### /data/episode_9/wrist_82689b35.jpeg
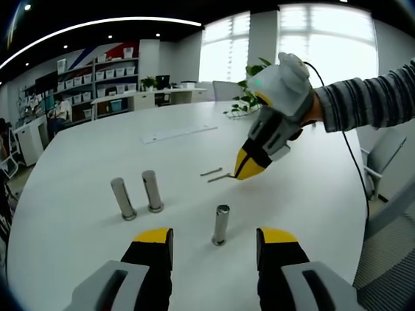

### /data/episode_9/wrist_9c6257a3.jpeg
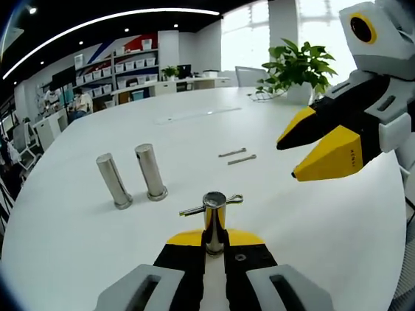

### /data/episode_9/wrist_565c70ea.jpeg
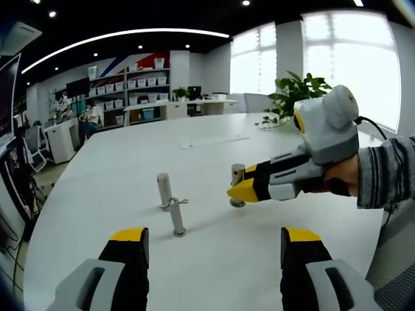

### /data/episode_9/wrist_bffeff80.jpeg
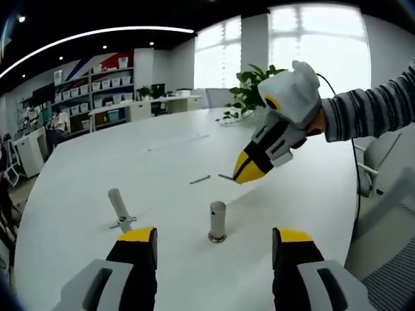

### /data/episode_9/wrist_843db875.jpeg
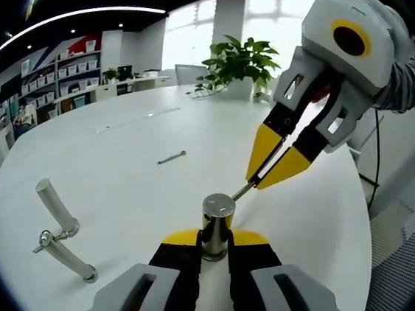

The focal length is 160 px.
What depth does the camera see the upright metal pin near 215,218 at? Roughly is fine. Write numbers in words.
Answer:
Eight centimetres.
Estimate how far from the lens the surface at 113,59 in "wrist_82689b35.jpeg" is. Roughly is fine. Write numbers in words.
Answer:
Three hundred fifty-six centimetres.
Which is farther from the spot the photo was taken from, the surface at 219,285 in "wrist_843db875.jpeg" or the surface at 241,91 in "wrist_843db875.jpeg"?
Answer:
The surface at 241,91 in "wrist_843db875.jpeg".
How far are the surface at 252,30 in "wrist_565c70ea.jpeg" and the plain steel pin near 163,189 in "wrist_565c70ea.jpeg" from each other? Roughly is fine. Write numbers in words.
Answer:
Four hundred forty-three centimetres.
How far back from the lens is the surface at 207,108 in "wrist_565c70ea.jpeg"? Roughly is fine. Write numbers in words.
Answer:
Three hundred eighty-four centimetres.
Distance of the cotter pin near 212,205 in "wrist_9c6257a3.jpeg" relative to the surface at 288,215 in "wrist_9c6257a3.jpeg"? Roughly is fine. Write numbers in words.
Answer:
Eleven centimetres.
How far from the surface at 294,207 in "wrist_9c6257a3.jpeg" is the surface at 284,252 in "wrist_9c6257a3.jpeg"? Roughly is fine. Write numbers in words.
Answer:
Six centimetres.
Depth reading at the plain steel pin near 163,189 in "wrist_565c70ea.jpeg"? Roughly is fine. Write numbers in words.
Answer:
Twenty-three centimetres.
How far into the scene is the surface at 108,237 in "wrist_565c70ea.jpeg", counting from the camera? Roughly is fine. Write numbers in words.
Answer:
Eighteen centimetres.
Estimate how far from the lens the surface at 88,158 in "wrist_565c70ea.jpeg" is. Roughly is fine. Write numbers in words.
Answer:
Forty-six centimetres.
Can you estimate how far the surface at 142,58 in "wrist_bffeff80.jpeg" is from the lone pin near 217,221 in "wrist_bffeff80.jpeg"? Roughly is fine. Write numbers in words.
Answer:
Five hundred eighty-eight centimetres.
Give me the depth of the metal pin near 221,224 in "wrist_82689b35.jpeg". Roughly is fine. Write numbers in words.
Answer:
Sixteen centimetres.
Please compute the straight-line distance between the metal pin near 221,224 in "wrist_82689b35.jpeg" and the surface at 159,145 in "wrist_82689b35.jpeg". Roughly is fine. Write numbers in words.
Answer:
Thirty-four centimetres.
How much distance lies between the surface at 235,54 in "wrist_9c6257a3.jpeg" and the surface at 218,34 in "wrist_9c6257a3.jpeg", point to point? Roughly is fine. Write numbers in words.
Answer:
One hundred seven centimetres.
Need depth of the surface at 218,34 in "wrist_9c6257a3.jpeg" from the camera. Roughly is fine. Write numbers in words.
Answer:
Three hundred fifty-four centimetres.
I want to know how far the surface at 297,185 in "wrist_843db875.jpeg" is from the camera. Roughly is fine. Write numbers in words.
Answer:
Twenty centimetres.
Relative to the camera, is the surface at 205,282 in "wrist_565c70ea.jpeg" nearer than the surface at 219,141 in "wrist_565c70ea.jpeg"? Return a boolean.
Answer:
True
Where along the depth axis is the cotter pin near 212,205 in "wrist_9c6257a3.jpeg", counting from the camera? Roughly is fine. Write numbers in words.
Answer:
Eight centimetres.
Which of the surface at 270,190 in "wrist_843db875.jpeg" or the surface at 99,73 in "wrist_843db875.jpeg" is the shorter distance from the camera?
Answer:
The surface at 270,190 in "wrist_843db875.jpeg".
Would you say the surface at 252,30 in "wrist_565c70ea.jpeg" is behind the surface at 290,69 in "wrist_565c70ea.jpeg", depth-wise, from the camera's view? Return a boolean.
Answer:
True
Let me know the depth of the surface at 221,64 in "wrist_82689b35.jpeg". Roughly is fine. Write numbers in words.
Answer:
Three hundred thirty-six centimetres.
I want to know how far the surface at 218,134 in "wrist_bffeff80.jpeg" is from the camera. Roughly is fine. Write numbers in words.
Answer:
Sixty-seven centimetres.
